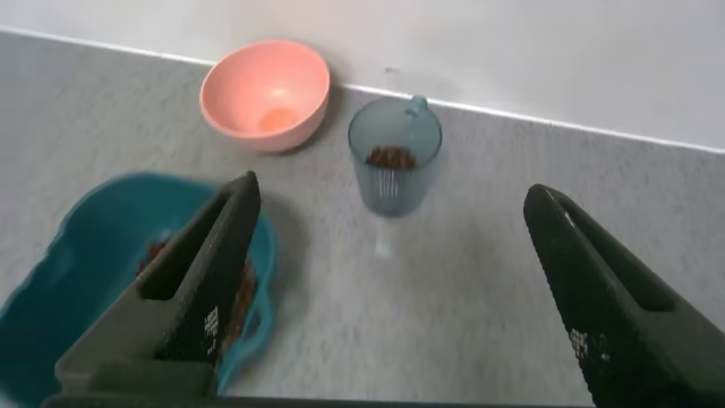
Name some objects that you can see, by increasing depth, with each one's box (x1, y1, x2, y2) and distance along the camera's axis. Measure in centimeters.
1. clear gray cup: [348, 95, 442, 216]; 37.2 cm
2. brown beans: [366, 146, 418, 170]; 39.0 cm
3. pink bowl: [199, 40, 330, 152]; 48.1 cm

